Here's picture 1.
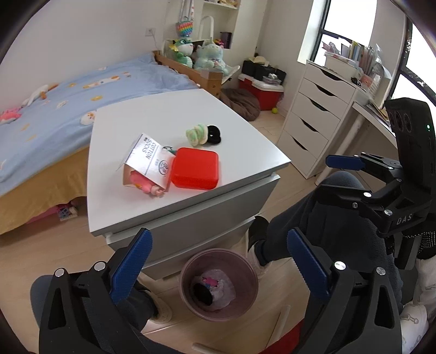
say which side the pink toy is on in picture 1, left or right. left
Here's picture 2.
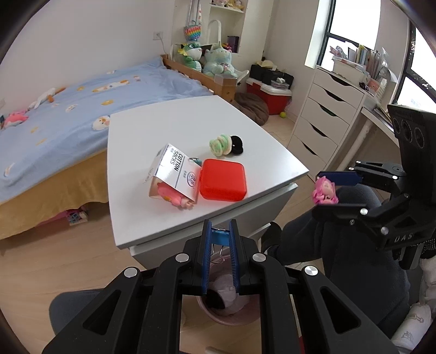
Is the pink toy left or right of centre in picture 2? right
